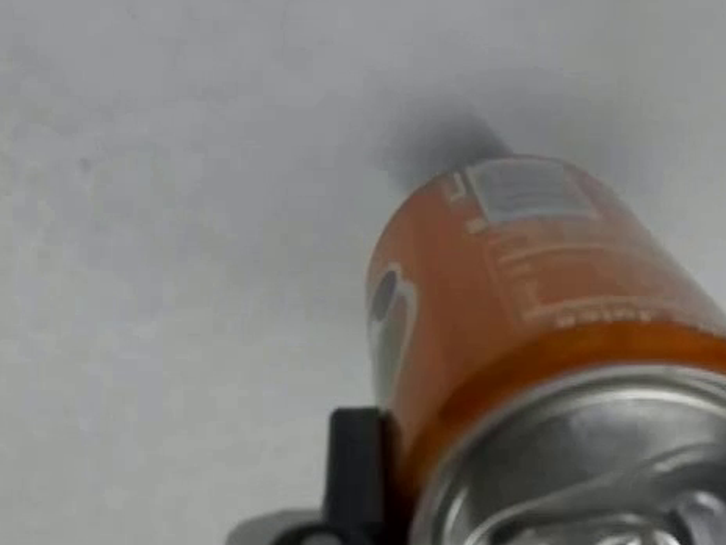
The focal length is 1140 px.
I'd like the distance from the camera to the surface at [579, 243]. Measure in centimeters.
17 cm
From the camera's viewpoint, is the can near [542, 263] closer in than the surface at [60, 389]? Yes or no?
yes
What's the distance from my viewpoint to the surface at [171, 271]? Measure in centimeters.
27 cm
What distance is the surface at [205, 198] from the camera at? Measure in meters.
0.26 m
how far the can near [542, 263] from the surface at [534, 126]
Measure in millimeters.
96 mm
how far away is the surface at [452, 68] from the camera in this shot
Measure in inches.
10 in
